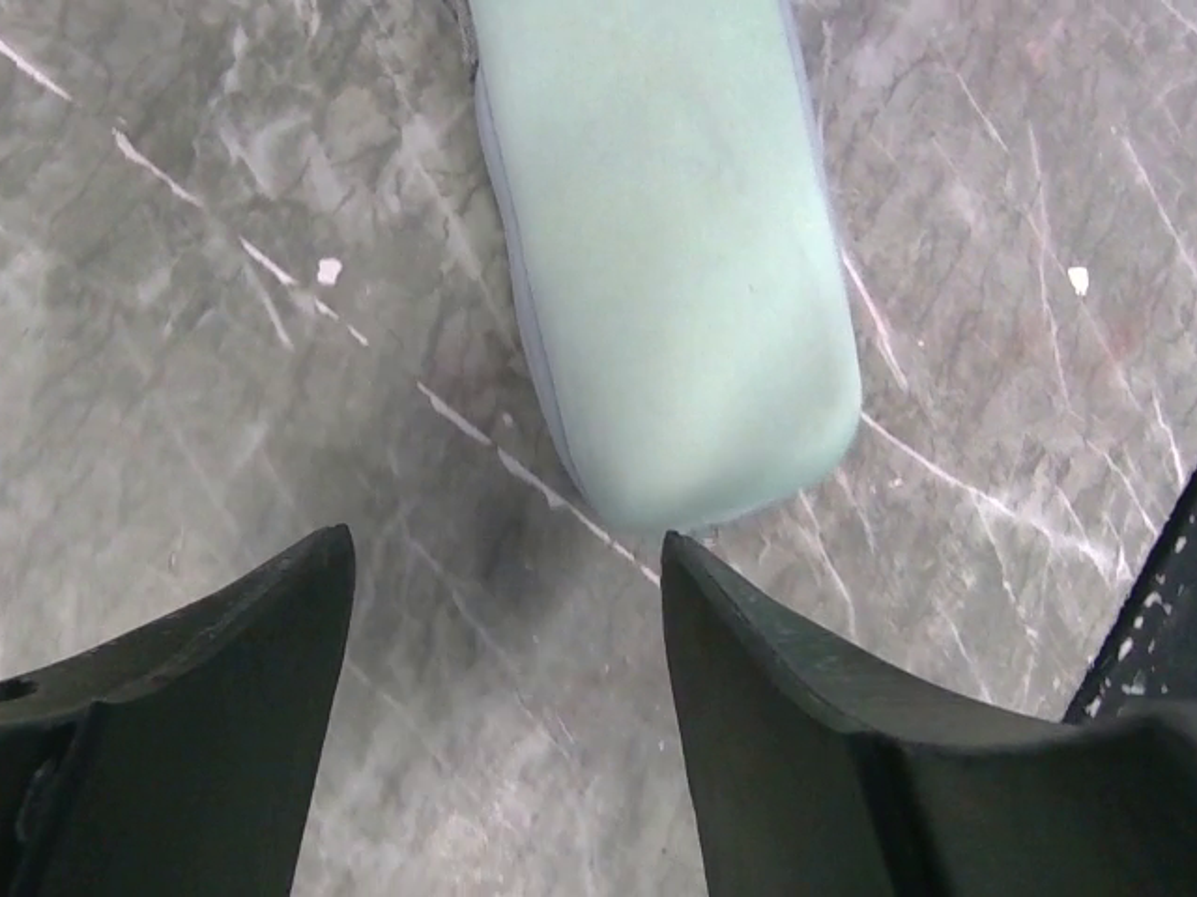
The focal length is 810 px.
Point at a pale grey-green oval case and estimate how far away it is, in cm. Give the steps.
Pixel: (642, 94)
Edge pixels: (512, 277), (833, 221)
Size in the image = sqrt((833 - 512)^2 + (277 - 221)^2) = 326 px
Actual size ≈ 7.2 cm
Distance from the camera = focal length * actual size / size in the image = 810 * 7.2 / 326 = 17.9 cm
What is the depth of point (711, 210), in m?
0.172
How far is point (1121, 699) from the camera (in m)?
0.255
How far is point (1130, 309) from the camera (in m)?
0.274
